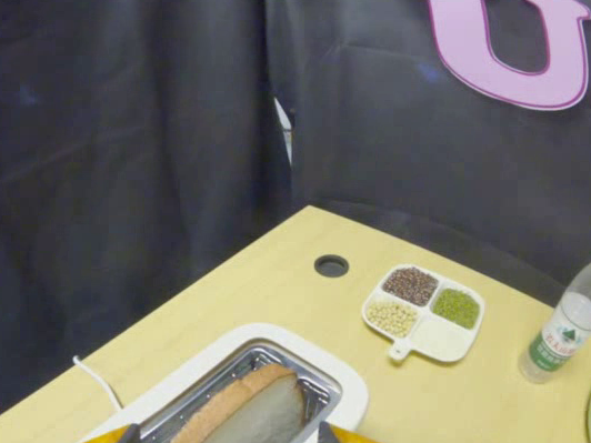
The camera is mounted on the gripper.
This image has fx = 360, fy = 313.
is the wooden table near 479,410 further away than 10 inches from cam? Yes
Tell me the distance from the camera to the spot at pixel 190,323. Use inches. It's 17.7 inches away.
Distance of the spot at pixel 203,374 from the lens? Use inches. Depth: 8.1 inches.
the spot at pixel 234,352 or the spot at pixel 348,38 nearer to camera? The spot at pixel 234,352, it seems.
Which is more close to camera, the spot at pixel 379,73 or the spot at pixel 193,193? It looks like the spot at pixel 379,73 is nearer.
